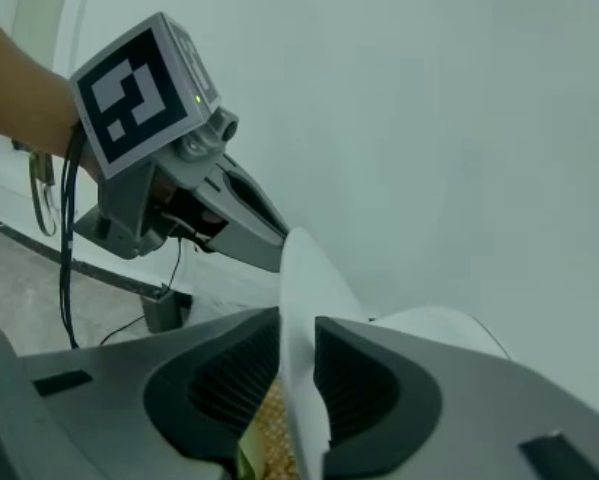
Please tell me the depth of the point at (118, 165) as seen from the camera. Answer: About 3.7 in.
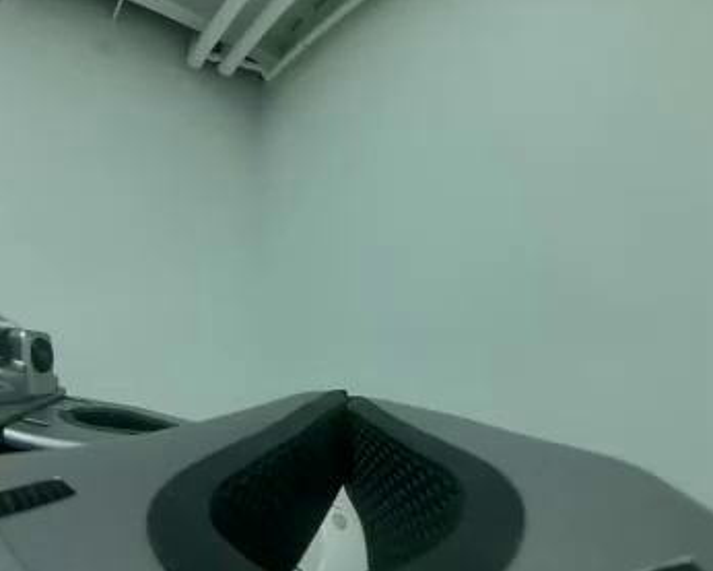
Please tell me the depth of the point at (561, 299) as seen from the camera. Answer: About 22.5 in.
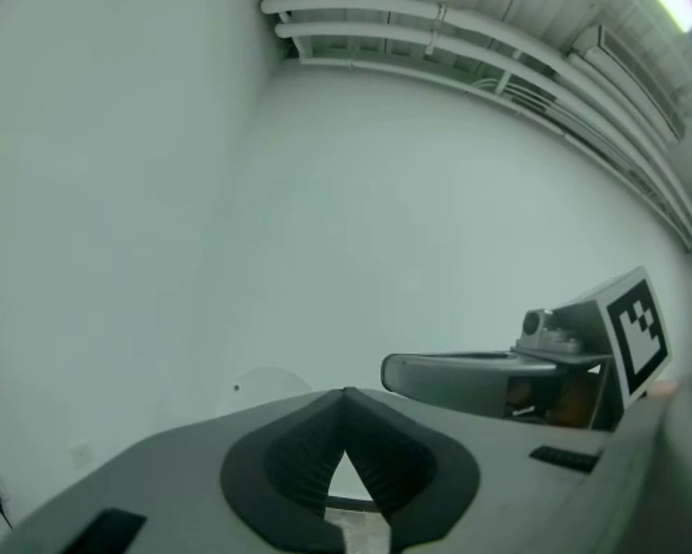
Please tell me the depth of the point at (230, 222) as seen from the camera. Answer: About 34.1 in.
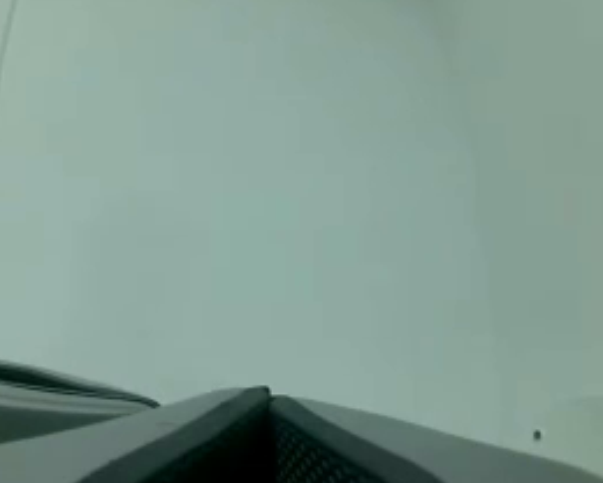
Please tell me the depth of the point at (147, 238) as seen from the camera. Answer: About 30.2 in.
